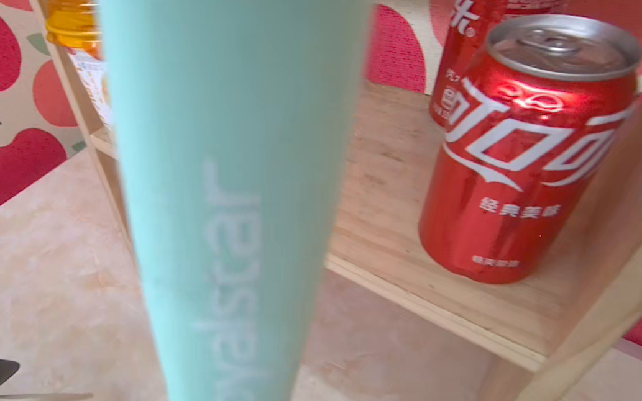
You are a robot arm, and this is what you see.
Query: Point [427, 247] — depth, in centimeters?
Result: 27.0 cm
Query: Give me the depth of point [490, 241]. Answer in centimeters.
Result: 23.7 cm
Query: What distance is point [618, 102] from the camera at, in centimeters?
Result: 19.5 cm
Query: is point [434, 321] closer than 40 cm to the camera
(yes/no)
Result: yes
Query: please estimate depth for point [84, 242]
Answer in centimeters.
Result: 54.5 cm
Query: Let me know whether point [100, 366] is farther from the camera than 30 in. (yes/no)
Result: no
